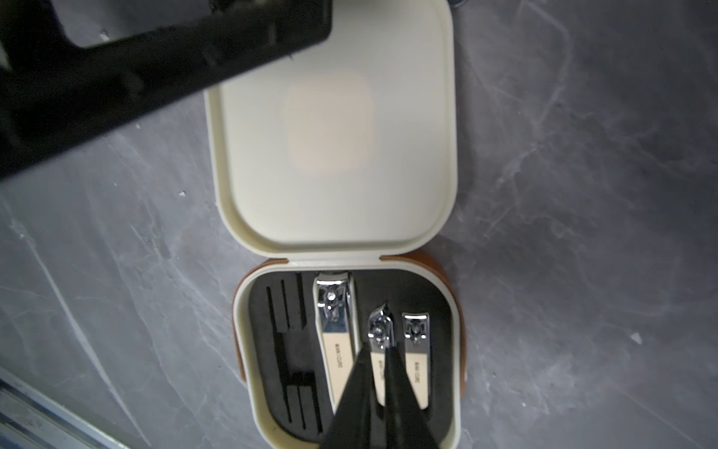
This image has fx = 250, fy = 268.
Relative to the gripper, the larger clipper @ <335, 333> is on the left.
To line up with the smaller clipper @ <416, 350>, the gripper should sidestep right.
